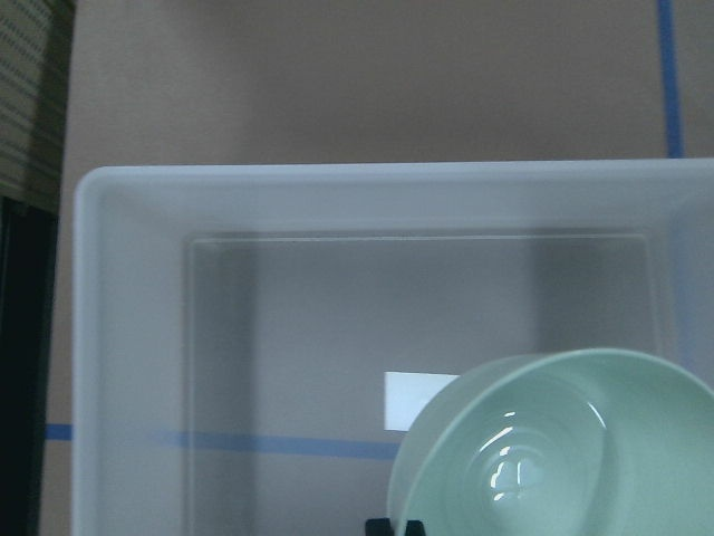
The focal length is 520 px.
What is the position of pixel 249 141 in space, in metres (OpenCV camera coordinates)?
(-0.071, -0.085, 0.340)

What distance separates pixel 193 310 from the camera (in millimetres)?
327

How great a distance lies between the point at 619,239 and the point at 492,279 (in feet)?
0.275

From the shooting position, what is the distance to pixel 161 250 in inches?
12.51

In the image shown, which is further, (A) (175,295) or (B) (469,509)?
(A) (175,295)

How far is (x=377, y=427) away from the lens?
1.033 ft

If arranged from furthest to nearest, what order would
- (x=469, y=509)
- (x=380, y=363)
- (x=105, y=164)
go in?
(x=105, y=164) > (x=380, y=363) > (x=469, y=509)

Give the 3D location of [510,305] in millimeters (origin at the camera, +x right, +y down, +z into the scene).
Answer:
(95, 21, 322)

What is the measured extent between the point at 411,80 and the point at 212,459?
271 millimetres

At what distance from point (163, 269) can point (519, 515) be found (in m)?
0.237

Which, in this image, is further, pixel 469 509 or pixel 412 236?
pixel 412 236

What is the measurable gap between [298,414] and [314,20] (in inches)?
10.16

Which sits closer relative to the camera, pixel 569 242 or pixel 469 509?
pixel 469 509

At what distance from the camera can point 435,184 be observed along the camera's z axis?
0.810 ft

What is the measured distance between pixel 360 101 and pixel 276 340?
0.164m

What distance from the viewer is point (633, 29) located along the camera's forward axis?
1.122 feet

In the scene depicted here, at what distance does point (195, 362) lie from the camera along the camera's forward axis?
32.3cm

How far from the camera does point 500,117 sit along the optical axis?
0.337 metres

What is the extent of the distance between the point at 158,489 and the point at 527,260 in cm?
25.6

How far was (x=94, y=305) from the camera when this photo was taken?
237 mm

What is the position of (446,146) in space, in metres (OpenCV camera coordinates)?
(0.058, -0.080, 0.336)

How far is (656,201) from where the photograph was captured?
28.6cm

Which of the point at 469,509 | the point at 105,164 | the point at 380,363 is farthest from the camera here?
the point at 105,164
